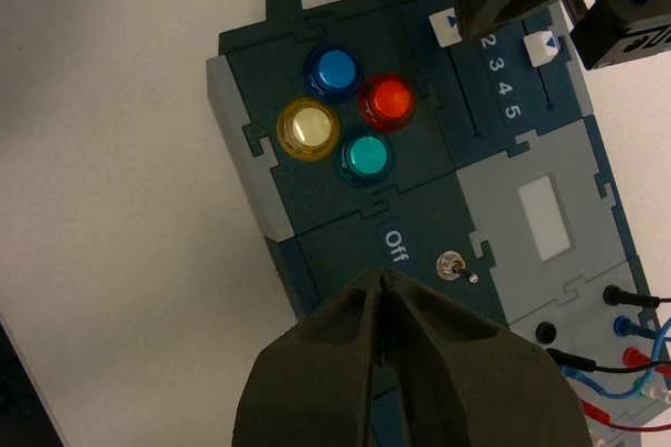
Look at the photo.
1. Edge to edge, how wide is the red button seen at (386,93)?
2.8 centimeters
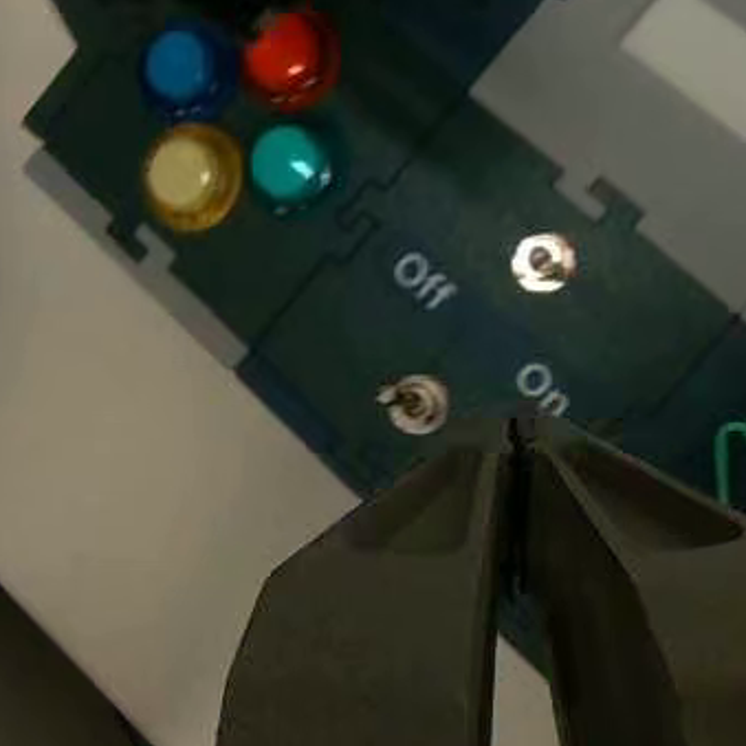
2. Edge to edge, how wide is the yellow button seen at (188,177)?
2.9 centimeters
